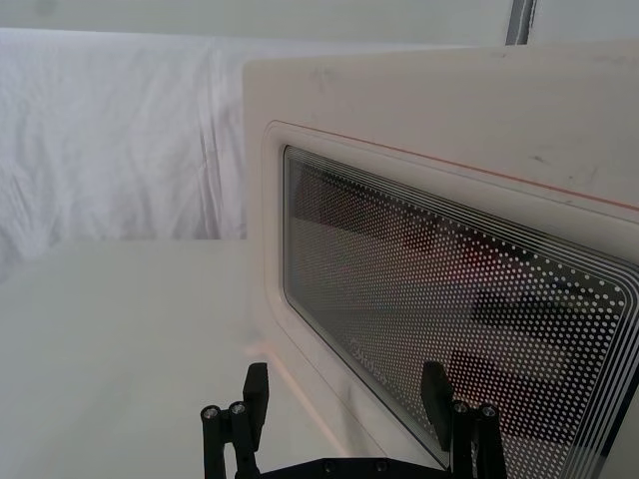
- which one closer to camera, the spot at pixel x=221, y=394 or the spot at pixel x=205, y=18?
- the spot at pixel x=221, y=394
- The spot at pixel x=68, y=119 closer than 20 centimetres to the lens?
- no
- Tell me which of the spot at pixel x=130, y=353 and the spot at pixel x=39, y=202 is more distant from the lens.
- the spot at pixel x=39, y=202
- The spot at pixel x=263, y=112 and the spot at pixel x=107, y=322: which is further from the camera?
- the spot at pixel x=107, y=322
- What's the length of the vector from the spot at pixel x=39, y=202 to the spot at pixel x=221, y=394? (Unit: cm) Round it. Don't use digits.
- fifty-five centimetres
